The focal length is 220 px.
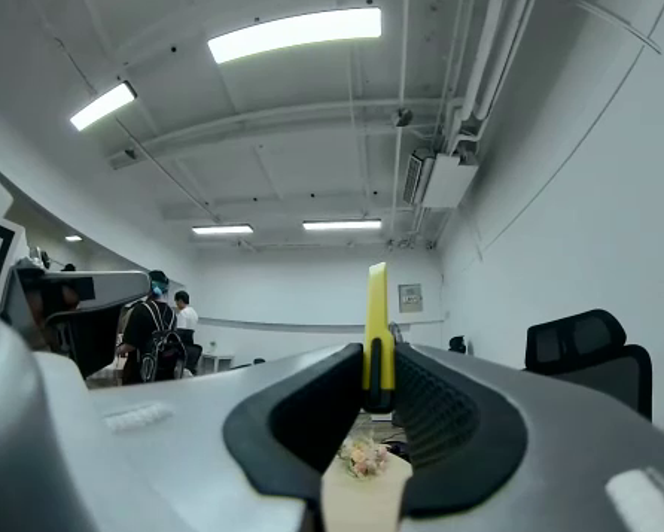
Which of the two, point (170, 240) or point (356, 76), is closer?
point (356, 76)

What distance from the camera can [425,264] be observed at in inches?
180.36

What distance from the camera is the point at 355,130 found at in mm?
2270

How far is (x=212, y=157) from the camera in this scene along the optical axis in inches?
120.45

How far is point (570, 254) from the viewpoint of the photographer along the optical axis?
104.9 centimetres

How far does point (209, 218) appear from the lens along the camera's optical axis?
436.1cm

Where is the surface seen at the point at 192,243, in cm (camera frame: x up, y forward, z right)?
(45.7, 524.7, -341.7)

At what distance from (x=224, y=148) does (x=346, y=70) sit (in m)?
1.856

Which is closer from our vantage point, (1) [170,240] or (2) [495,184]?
(2) [495,184]

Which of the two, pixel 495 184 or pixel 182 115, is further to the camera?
pixel 182 115

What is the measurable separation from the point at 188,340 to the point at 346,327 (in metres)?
2.832

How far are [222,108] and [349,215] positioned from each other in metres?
2.687

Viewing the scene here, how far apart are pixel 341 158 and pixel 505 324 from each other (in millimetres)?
2977

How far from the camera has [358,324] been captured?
4.511 m

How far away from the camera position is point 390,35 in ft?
4.569

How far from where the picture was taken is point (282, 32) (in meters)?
1.010

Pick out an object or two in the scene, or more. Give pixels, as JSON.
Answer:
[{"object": "yellow utility knife", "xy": [375, 330]}]

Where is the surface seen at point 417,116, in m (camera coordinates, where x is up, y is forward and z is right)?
(1.740, 2.131, 0.953)
